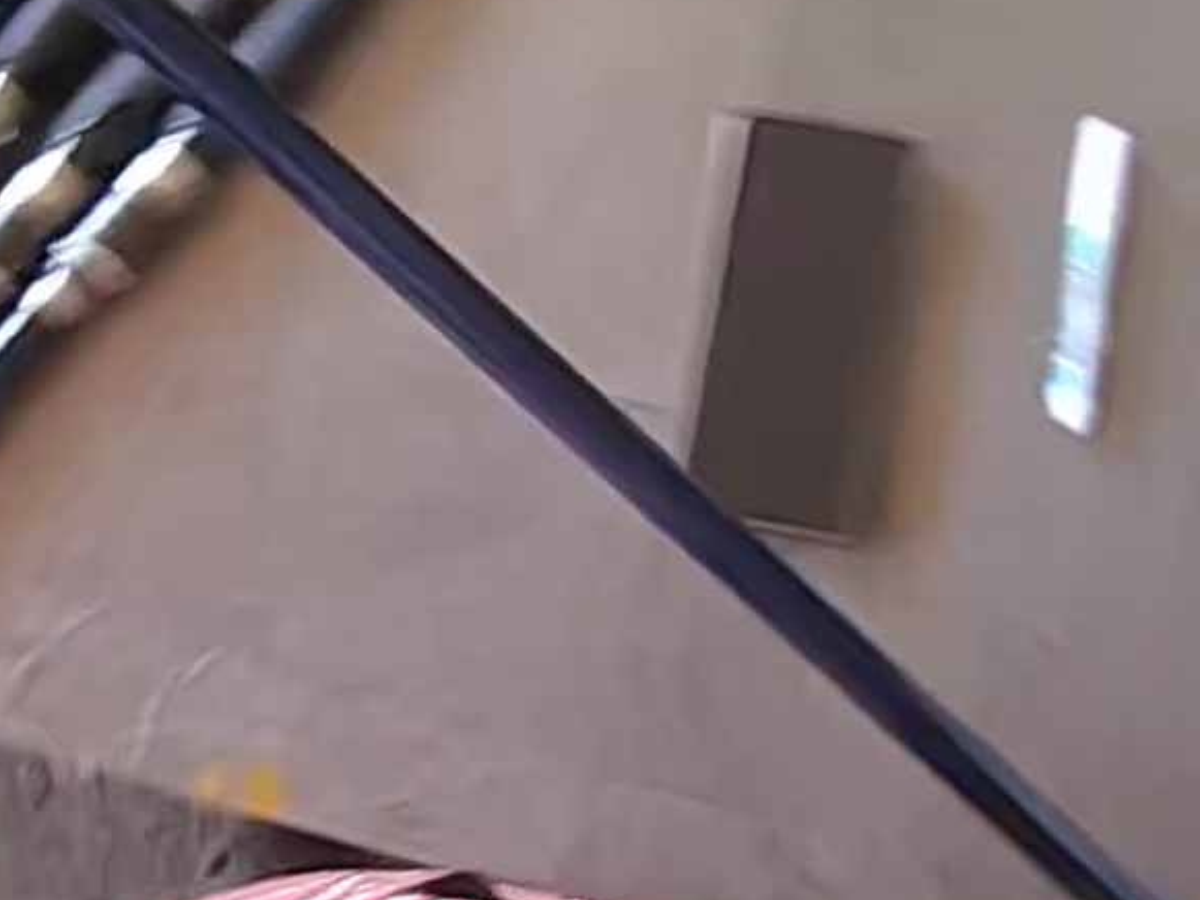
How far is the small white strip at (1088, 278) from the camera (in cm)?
61.7
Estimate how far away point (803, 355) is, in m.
0.614
